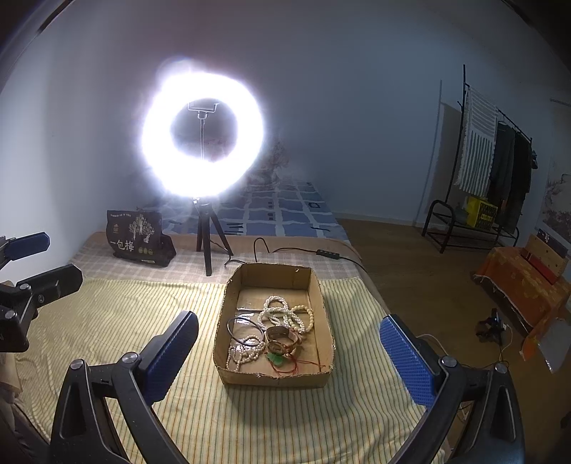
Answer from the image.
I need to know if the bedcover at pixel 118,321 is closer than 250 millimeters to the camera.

no

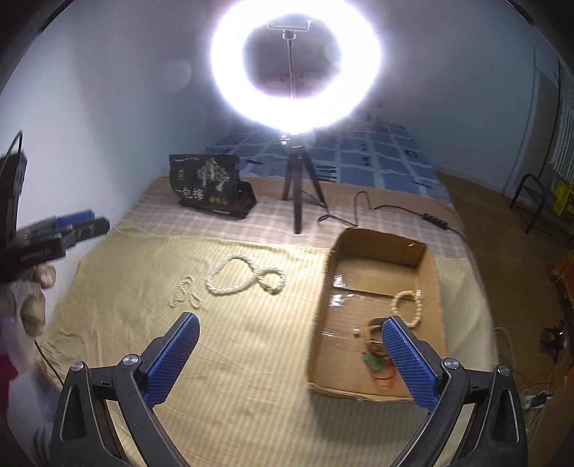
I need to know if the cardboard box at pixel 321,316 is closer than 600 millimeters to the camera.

yes

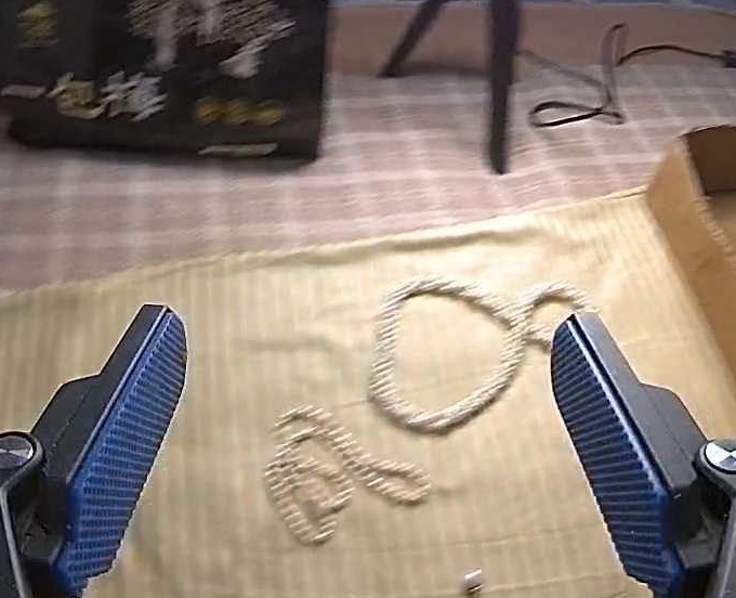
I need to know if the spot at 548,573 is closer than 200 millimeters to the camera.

no

